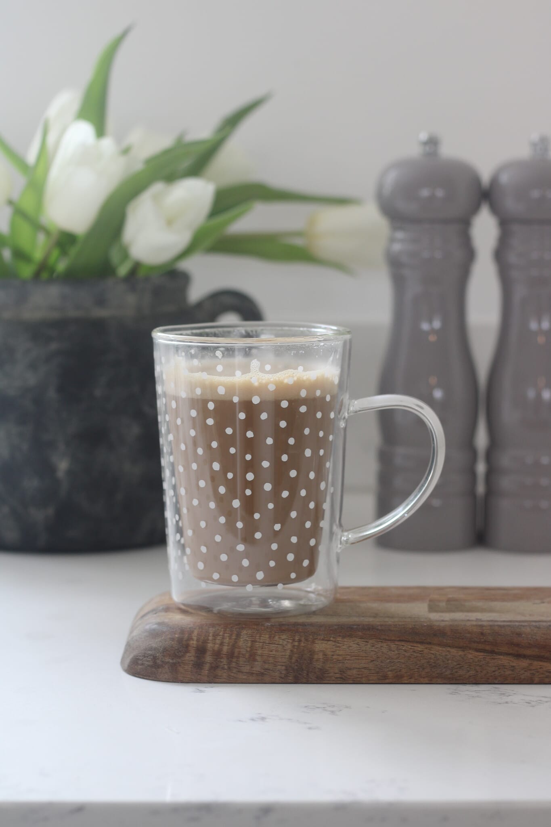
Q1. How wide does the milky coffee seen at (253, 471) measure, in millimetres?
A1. I'd put it at 63 mm.

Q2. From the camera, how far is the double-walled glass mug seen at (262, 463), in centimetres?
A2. Close to 55.1 cm.

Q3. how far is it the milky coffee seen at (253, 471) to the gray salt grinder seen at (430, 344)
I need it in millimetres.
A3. That's roughly 199 mm.

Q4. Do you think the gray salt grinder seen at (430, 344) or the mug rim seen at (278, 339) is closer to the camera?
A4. The mug rim is closer.

